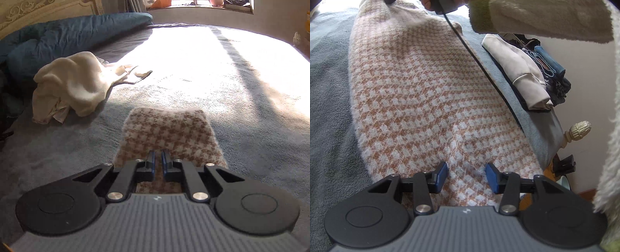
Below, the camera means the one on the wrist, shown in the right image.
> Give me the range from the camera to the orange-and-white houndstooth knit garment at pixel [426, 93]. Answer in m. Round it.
Its depth is about 0.19 meters.
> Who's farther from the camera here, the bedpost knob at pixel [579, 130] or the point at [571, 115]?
The point at [571, 115], by depth.
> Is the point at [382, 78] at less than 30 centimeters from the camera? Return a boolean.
True
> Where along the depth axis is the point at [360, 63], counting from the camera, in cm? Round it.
Roughly 14 centimeters.
